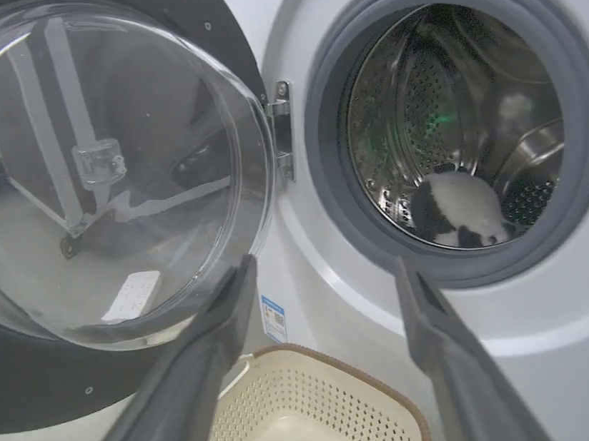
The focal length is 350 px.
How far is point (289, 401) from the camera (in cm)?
62.0
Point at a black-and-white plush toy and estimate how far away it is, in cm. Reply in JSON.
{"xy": [456, 211], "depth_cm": 58.9}
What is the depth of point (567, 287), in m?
0.329
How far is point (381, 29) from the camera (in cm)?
38.1
